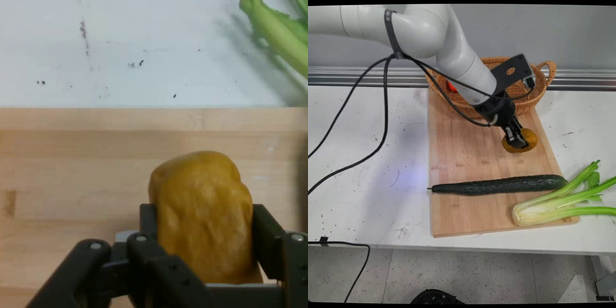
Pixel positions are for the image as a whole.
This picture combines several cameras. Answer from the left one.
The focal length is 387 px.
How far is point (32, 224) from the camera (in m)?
0.287
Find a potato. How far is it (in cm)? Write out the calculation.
Pixel: (201, 212)
Endpoints: (157, 226), (252, 213)
Size in the image = sqrt((252 - 157)^2 + (226 - 213)^2) = 96 px
Real size ≈ 4.1 cm
Depth = focal length * real size / size in the image = 387 * 4.1 / 96 = 16.5 cm
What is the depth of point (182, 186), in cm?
17.1
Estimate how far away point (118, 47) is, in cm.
35.4
